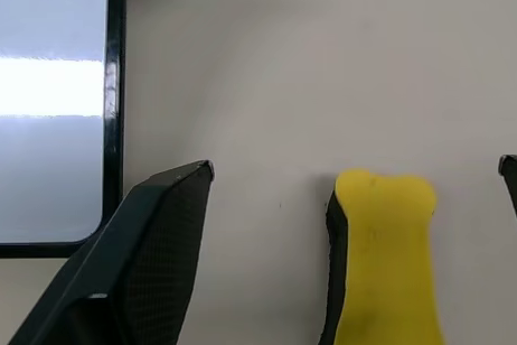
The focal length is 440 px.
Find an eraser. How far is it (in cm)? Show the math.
Position in the image: (384, 282)
Edges: (327, 281), (435, 287)
Size in the image = sqrt((435 - 327)**2 + (287 - 281)**2) = 108 px
Real size ~ 3.8 cm
Depth = focal length * real size / size in the image = 440 * 3.8 / 108 = 15.5 cm
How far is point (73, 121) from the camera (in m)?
0.137
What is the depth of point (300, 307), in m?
0.164
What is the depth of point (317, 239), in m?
0.179
